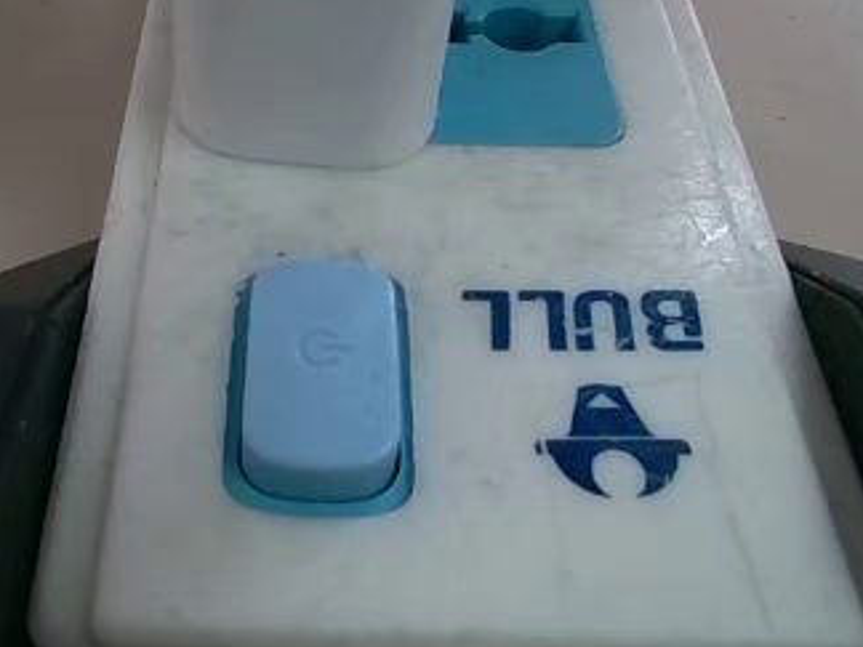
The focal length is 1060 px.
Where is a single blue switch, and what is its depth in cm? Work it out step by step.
Pixel: (318, 387)
Edges: (230, 382), (406, 382)
Size in pixels = 406 - 230 = 176 px
True size: about 1.3 cm
Distance from the camera = focal length * true size / size in pixels = 1060 * 1.3 / 176 = 7.8 cm
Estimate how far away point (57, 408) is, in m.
0.077
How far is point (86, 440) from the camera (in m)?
0.074
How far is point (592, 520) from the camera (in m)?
0.071
